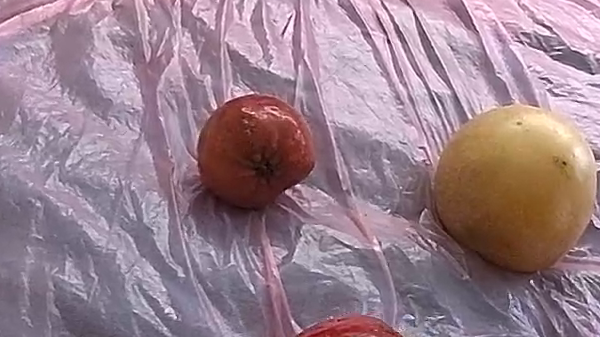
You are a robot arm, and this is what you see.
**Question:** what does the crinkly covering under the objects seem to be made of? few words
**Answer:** Thin, translucent plastic film

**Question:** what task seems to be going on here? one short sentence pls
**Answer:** It looks like fruit laid out on a plastic sheet is being viewed, possibly to be picked up.

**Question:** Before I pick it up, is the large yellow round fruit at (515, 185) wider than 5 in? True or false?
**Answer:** False.

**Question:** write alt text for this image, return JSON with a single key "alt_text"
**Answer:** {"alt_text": "A reddish round fruit and a larger yellow one on a wrinkled pinkish surface, with part of a red object at the bottom edge."}

